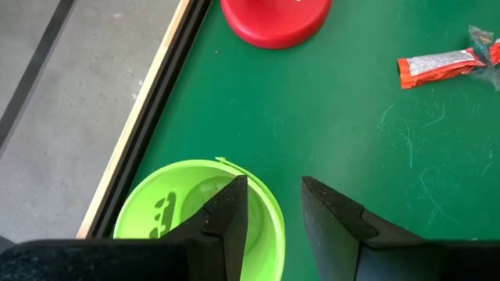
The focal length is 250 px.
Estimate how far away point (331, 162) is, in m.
0.32
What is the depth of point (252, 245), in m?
0.31
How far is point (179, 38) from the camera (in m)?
0.34
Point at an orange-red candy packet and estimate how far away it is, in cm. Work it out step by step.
Position in the image: (424, 69)
Opposite edges: (439, 54), (443, 79)
Apparent span = √((443 − 439)² + (79 − 54)²) = 25 px
Physical span ≈ 3.1 cm
Depth = focal length × physical span ÷ apparent span = 250 × 3.1 ÷ 25 = 31.0 cm
